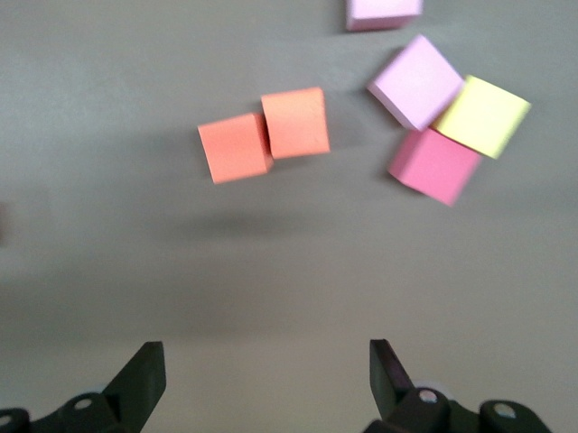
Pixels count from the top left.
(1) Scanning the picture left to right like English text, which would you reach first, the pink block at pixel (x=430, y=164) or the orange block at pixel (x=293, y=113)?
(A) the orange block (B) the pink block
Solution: A
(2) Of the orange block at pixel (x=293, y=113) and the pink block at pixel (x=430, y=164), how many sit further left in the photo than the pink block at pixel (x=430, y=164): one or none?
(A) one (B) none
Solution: A
